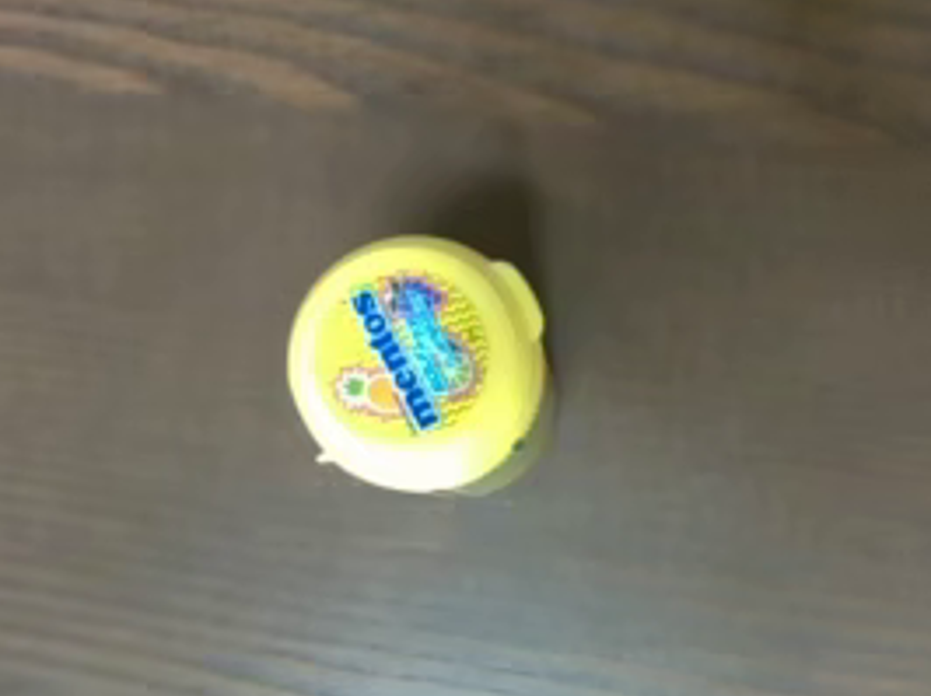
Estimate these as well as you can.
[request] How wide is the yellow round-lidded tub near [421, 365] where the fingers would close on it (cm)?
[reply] 5.6 cm.
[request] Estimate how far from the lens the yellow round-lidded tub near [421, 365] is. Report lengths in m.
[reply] 0.245 m.
